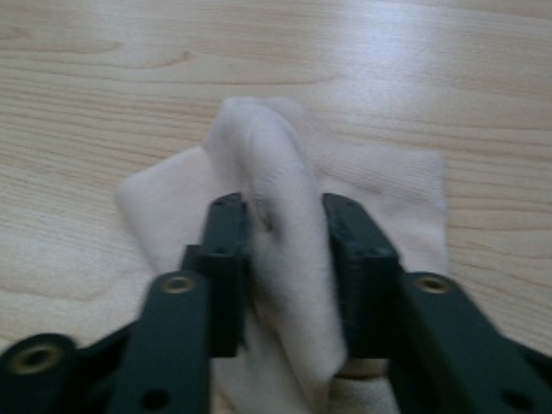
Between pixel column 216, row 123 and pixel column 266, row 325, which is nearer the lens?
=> Pixel column 266, row 325 sits closer.
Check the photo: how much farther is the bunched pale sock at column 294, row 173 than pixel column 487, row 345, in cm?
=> Around 3.9 centimeters, I think.
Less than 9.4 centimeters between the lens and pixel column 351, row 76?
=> No
